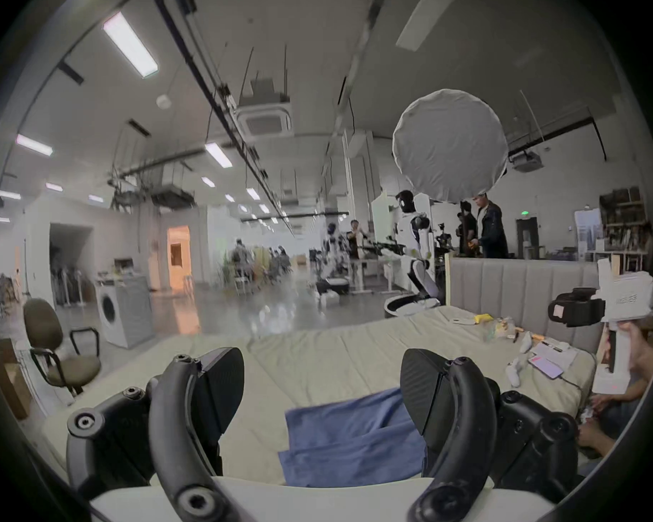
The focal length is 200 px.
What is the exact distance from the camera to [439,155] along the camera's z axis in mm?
1134

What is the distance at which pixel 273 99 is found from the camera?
8.247 ft

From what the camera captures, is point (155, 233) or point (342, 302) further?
point (155, 233)

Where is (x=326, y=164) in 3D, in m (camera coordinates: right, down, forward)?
(0.002, -3.823, 7.442)

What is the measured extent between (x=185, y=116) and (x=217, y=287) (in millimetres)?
5570

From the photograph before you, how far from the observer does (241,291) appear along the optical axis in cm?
526.3

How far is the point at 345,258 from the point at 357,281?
0.62 m

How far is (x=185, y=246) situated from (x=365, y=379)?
768.4 centimetres

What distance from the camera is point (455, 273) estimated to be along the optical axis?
1.24 m

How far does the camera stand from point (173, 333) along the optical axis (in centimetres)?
223.3

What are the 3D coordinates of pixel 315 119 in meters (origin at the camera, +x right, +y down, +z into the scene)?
(-0.343, -4.495, 5.464)

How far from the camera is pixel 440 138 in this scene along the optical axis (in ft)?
3.43

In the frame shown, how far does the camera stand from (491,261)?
0.92m

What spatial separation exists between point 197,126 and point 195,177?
2595mm

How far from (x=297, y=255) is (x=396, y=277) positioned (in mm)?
4015

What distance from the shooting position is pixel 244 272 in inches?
228.75

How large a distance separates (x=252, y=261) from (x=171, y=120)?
5315mm

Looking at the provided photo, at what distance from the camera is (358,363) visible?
2.485ft

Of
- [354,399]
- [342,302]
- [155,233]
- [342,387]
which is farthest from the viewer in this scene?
[155,233]

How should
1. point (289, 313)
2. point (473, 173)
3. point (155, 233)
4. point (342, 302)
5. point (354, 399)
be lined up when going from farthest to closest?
point (155, 233), point (342, 302), point (289, 313), point (473, 173), point (354, 399)

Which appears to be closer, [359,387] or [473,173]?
[359,387]

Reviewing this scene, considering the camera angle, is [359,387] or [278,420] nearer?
[278,420]

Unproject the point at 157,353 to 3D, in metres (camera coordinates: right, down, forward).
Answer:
(-0.904, 0.502, 0.770)
